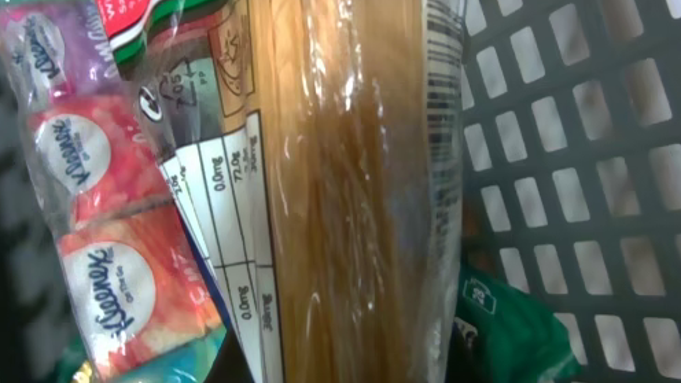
Estimate how far pixel column 645, row 137 lies from pixel column 173, row 228 in the physical scene. (in mm) Answer in a sentence.
The distance separating pixel column 173, row 228 and pixel column 645, row 137 is roughly 186 mm.

As seen in the photo, which lies farther from the camera: pixel column 173, row 228 or pixel column 83, row 22? Answer in a sentence.
Of pixel column 173, row 228 and pixel column 83, row 22, the one sitting further away is pixel column 83, row 22.

what depth is pixel column 645, row 137 at
(in mm) Answer in a sentence.
From the lens, pixel column 645, row 137 is about 170 mm away.

depth of pixel column 492, row 317
(in mm) Answer in a sentence.
From the lens, pixel column 492, row 317 is about 198 mm away.

Could you tell me how far apart pixel column 19, row 81 and pixel column 492, row 317 really are (mm)? Answer in a sentence.
The actual distance between pixel column 19, row 81 and pixel column 492, row 317 is close to 231 mm.

